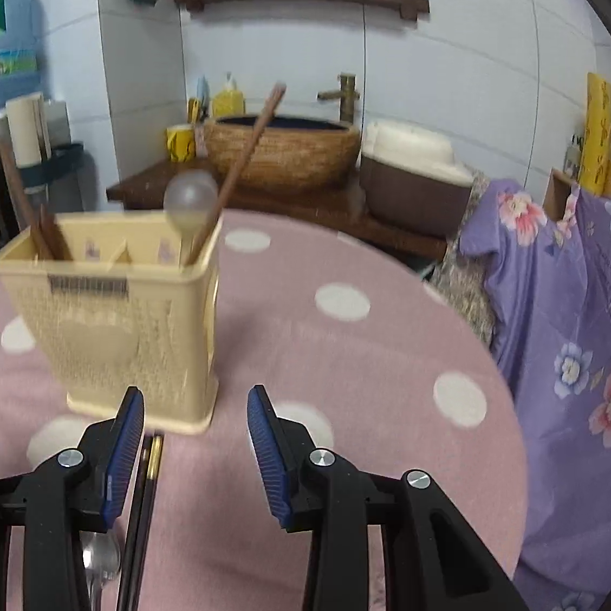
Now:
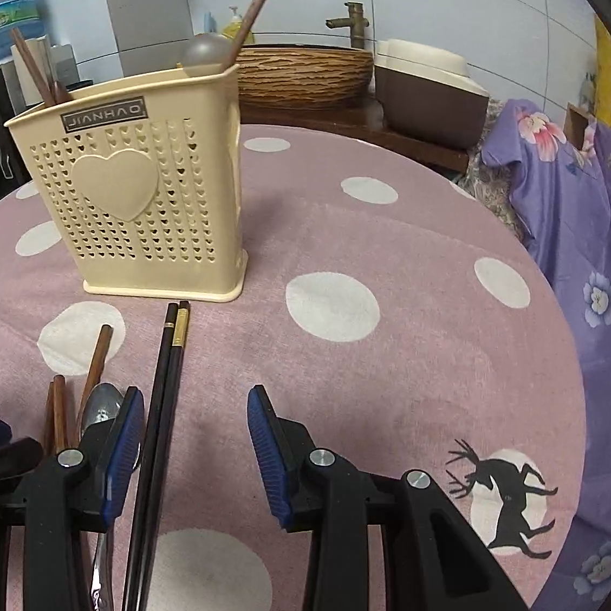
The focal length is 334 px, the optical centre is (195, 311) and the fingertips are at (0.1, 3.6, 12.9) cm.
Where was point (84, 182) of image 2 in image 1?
[69, 336]
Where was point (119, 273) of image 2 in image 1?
[100, 395]
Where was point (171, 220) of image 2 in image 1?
[149, 370]
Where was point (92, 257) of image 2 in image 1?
[75, 381]
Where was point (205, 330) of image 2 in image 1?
[175, 461]
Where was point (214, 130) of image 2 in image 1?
[190, 316]
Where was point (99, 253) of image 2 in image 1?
[82, 380]
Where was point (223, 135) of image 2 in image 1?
[198, 318]
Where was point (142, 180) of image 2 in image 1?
[123, 345]
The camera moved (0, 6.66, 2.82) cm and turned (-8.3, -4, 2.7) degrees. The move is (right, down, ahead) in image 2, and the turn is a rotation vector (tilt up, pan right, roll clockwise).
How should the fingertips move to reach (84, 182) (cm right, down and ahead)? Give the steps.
Match in image 1: (69, 336)
Lens distortion: too large to triangulate
Depth ≈ 18.8 cm
Right of the camera ≈ -6.9 cm
Down from the camera ≈ -8.0 cm
Offset = (right, down, depth) - fingertips = (-6.9, -8.0, 18.8) - (0.1, 3.6, 12.9) = (-7.0, -11.6, 5.9) cm
Would closing now pinch that exact spot? no
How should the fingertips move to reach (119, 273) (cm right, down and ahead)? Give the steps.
Match in image 1: (100, 395)
Lens distortion: too large to triangulate
Depth ≈ 25.0 cm
Right of the camera = (x - centre x) * depth / focal length = (119 - 195) * 25.0 / 334 = -5.7 cm
Down from the camera = (y - centre y) * depth / focal length = (273 - 311) * 25.0 / 334 = -2.8 cm
Offset = (right, down, depth) - fingertips = (-5.7, -2.8, 25.0) - (0.1, 3.6, 12.9) = (-5.8, -6.4, 12.1) cm
Would closing now pinch that exact spot? no
